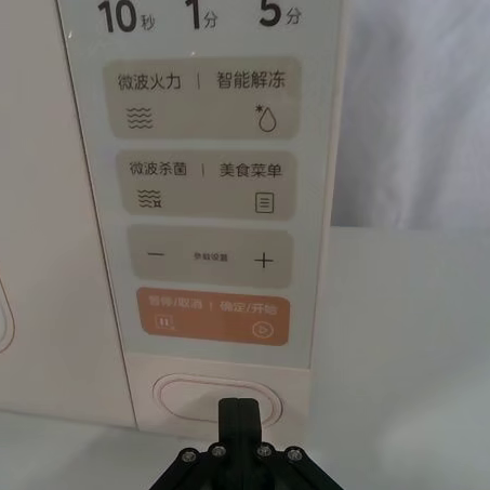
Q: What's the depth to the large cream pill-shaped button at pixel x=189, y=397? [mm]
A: 189 mm
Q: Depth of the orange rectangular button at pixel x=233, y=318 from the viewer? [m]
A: 0.162 m
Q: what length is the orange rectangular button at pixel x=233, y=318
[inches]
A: 2.3 in
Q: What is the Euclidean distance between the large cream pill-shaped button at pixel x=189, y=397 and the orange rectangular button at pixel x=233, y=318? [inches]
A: 2.0 in
